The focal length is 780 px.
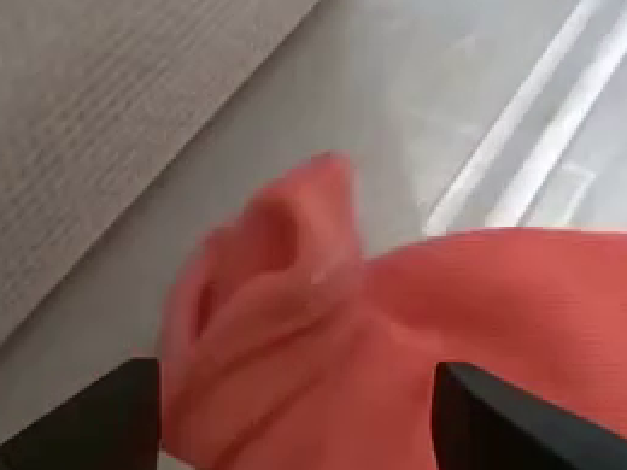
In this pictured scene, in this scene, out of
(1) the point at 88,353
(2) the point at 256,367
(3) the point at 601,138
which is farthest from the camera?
(3) the point at 601,138

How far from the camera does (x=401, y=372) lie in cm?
12.6

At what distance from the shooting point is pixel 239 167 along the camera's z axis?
0.173 metres

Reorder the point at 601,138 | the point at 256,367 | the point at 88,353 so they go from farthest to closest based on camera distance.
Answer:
the point at 601,138 > the point at 88,353 > the point at 256,367

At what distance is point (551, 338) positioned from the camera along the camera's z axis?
12.8 centimetres

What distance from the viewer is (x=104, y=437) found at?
0.248ft

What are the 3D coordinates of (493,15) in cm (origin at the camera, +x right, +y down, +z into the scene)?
(4.3, -5.3, 20.0)

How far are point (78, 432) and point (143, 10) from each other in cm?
8.2

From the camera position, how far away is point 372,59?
193 millimetres

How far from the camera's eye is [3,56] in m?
0.108

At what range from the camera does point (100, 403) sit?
0.084 meters

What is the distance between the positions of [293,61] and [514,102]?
0.171ft

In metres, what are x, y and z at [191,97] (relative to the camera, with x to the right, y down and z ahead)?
(-0.026, -0.029, 0.164)

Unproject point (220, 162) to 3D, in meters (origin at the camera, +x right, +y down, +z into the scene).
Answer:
(-0.021, -0.016, 0.174)

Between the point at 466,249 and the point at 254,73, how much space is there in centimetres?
7.8

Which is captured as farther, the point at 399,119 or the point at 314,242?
the point at 399,119

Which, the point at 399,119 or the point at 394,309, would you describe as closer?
the point at 394,309

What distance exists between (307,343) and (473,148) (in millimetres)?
71

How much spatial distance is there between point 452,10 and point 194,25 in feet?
0.258

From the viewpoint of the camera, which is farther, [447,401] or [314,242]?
[314,242]

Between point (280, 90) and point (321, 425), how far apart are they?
92 millimetres

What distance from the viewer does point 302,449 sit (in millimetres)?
119

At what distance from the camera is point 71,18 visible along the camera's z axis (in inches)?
4.61
